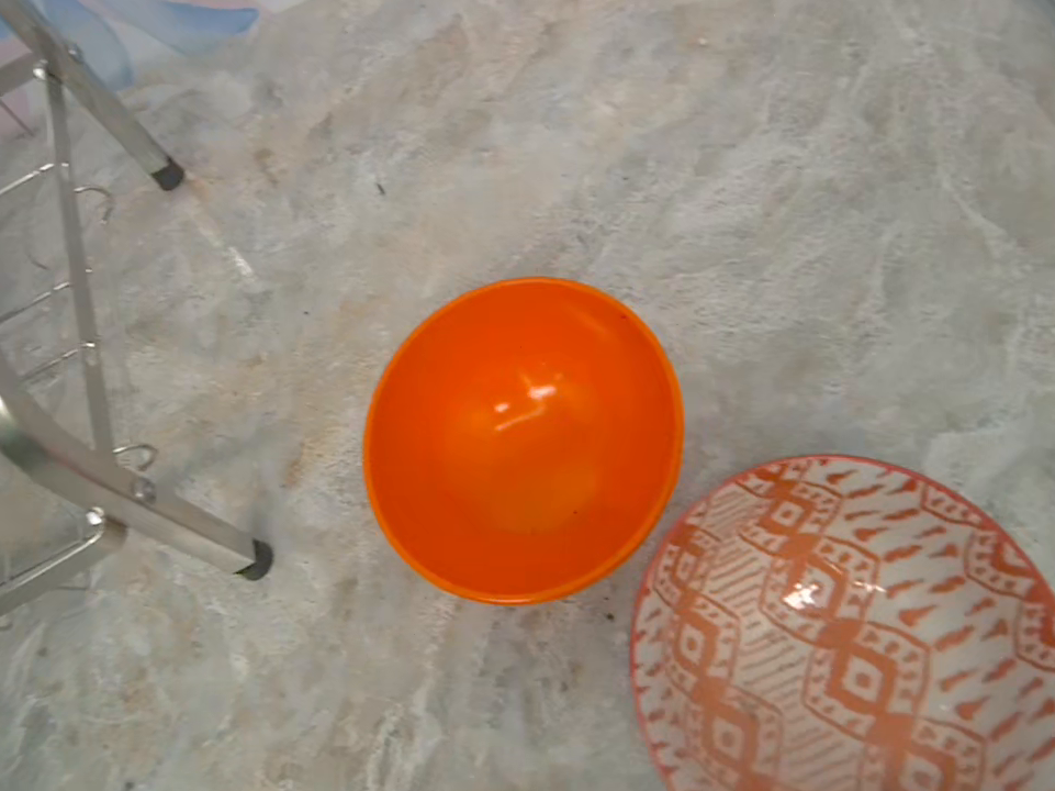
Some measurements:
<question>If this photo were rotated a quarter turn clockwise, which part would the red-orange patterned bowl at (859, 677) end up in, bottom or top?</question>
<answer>bottom</answer>
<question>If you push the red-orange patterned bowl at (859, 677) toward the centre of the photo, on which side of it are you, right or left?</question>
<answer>right</answer>
